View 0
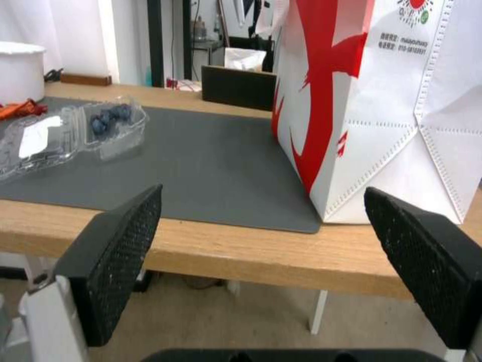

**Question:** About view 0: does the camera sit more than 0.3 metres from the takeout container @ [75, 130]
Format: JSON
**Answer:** {"value": true}

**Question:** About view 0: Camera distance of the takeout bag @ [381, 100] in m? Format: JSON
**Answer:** {"value_m": 0.266}

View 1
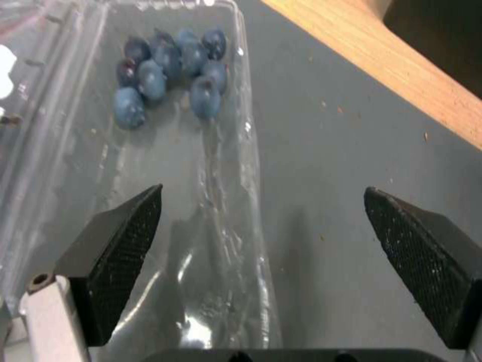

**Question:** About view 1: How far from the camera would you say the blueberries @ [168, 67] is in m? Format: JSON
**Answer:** {"value_m": 0.182}

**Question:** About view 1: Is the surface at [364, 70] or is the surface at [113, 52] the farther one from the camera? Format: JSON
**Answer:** {"value": "surface at [364, 70]"}

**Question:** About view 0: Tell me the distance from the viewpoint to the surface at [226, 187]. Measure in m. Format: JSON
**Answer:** {"value_m": 0.364}

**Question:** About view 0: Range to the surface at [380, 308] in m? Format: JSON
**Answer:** {"value_m": 1.293}

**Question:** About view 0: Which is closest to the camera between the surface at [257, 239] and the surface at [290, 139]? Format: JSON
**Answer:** {"value": "surface at [257, 239]"}

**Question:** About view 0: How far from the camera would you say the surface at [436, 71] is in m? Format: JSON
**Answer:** {"value_m": 0.266}

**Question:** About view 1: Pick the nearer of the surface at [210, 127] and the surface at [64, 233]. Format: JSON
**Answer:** {"value": "surface at [64, 233]"}

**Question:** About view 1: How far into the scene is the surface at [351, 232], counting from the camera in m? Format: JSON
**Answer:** {"value_m": 0.173}

